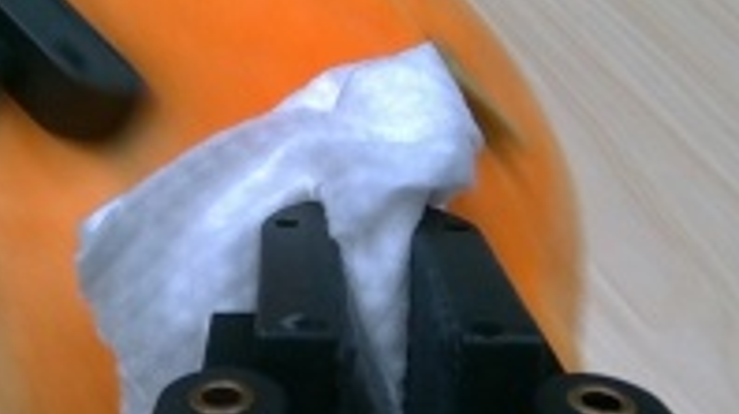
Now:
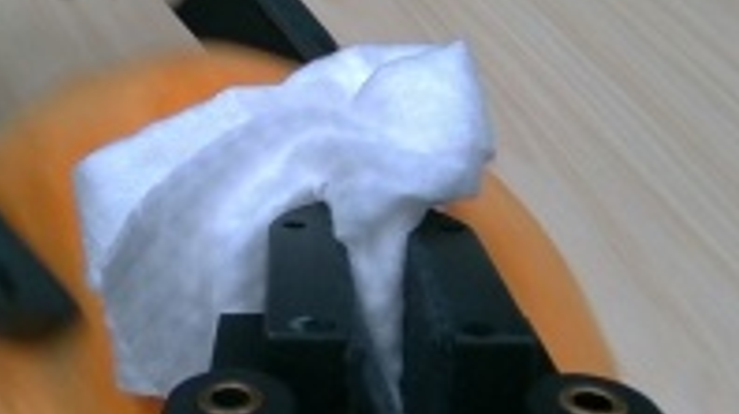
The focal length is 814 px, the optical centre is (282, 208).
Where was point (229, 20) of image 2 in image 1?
moved
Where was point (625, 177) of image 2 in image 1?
[636, 112]
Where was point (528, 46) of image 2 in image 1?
out of view
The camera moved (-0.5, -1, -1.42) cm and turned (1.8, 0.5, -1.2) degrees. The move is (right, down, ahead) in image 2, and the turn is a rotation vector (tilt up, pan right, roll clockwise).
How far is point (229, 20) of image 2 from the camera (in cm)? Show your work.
Same point in image 1: it moved, so can't triangulate
Depth: about 16.7 cm
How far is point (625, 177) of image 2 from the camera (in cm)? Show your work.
Same point in image 1: (636, 112)
Lens distortion: small
Without the rotation = (636, 112) rotated by (-1.8, -0.5, 1.2) degrees = (628, 145)
Disparity in y = 145 - 177 = -32 px
Pixels from centre = 145 - 208 = -63 px
Depth = (focal length * move down - pixels from centre * move ahead) / disparity = (814 * (-1) - (-63) * (-1.42)) / (-32) = (-814 - 89.46) / (-32) = -903.46 / (-32) = 28.2 cm
